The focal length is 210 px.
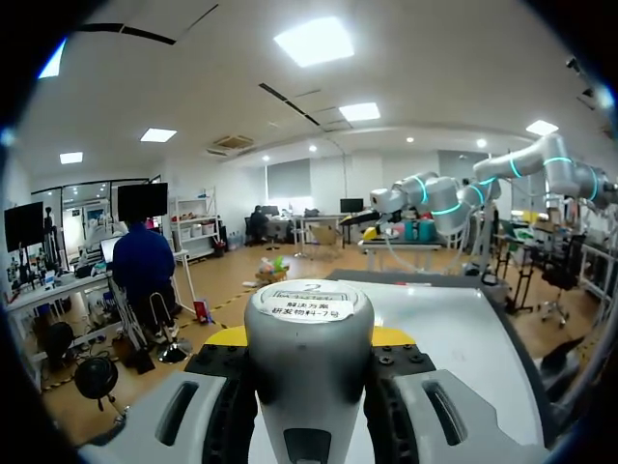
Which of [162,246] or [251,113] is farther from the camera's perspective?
[251,113]

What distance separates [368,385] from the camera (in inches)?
2.59

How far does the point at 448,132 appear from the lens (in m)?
2.997

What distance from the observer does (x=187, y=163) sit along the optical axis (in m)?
4.009

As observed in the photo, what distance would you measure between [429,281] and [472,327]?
334mm

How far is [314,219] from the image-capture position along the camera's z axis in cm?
515.5

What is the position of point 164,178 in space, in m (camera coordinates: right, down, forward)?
(-3.459, -1.418, 3.653)

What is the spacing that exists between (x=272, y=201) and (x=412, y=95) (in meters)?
4.577

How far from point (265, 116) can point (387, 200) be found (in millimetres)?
3143

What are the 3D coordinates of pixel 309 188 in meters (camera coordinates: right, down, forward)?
(-0.123, -1.377, 5.352)

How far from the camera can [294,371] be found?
6.0 cm

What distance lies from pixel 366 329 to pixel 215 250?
5.128 metres

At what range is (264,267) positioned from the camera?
271.0 cm

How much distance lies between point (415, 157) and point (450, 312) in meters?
4.922

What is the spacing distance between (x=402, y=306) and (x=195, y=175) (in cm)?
514.7

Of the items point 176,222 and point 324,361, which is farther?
point 176,222

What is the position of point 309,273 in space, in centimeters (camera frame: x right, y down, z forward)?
(-7.5, 54.9, 332.2)

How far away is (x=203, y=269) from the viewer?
3.575m

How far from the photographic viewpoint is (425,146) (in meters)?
4.015

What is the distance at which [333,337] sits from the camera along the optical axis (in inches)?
2.41

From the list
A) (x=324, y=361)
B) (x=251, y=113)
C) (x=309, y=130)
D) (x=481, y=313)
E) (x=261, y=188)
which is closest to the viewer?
(x=324, y=361)

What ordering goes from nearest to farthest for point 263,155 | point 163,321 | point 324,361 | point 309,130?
point 324,361
point 163,321
point 309,130
point 263,155

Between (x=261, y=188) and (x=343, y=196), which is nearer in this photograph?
(x=343, y=196)
